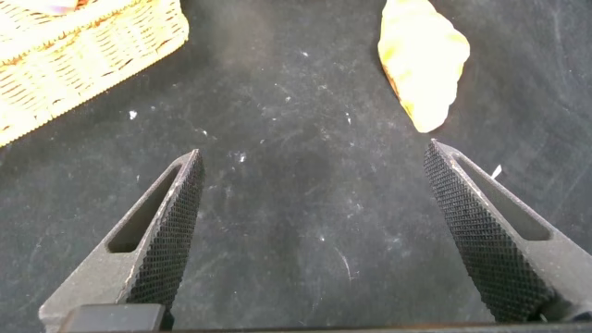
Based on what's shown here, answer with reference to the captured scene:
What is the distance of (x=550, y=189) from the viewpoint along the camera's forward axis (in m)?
0.28

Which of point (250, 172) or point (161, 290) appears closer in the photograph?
point (161, 290)

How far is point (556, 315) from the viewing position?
0.207 ft

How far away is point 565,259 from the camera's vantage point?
2.70 inches

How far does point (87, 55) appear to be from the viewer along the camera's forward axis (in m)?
0.20

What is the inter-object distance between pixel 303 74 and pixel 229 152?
0.10 meters

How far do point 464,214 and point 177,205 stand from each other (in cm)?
8.9

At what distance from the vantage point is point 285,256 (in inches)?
8.55

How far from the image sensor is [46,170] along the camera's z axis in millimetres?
207

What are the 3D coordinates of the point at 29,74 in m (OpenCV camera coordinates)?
(-0.161, -0.056, 0.183)

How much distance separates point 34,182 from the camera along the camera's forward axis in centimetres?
20.3

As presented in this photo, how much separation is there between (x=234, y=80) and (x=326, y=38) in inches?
4.09

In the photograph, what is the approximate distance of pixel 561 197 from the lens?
28.0cm

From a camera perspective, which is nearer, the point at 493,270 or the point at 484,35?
the point at 493,270

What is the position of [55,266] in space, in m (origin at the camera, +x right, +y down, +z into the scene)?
(-0.149, 0.065, 0.188)

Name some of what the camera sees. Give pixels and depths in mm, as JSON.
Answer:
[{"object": "croissant", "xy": [421, 55], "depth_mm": 260}]

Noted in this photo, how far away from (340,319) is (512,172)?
0.21m

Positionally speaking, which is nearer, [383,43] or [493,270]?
[493,270]
